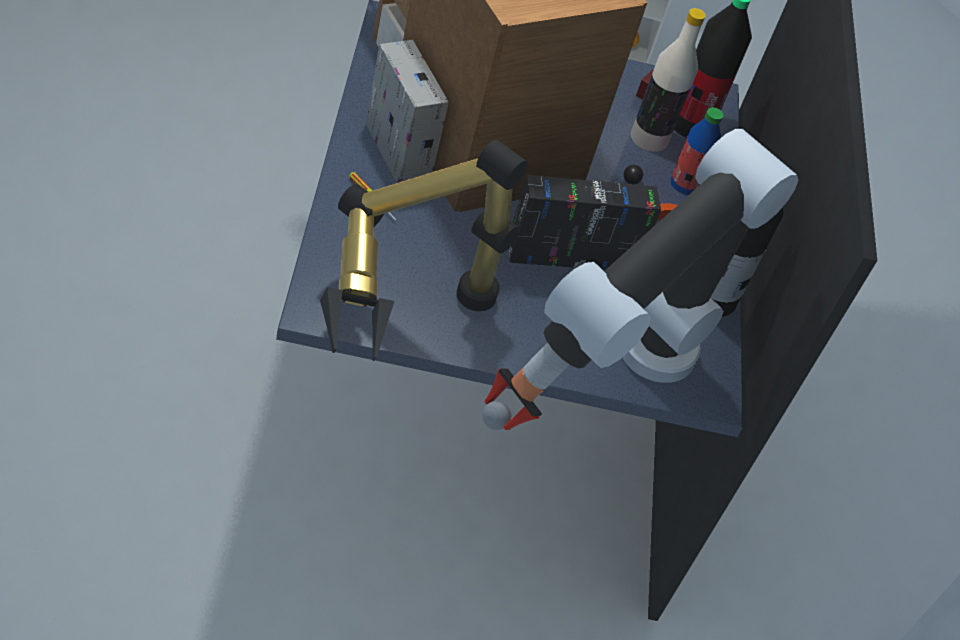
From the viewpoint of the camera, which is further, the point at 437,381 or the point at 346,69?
the point at 346,69

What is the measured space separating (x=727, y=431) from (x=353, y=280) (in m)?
0.668

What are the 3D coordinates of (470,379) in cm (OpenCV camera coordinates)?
(-1.5, 9.7, 226.2)

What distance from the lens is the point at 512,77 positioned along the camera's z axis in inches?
88.47

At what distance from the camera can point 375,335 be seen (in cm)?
209.2

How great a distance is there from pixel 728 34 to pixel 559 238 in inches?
20.42

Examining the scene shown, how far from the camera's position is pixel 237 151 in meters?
3.355

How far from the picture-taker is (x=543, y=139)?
2.408 meters

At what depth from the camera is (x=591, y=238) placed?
237.4 cm

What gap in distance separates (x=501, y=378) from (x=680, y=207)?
356 millimetres

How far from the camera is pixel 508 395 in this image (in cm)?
304.0

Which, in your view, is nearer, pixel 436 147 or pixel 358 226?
pixel 358 226

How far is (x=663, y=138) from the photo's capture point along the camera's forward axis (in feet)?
8.676

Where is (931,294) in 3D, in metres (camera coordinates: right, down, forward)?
(1.134, -0.064, 3.500)

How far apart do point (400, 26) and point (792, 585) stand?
4.521 feet

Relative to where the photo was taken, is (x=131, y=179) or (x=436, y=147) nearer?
(x=436, y=147)

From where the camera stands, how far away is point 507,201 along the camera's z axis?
6.967 ft
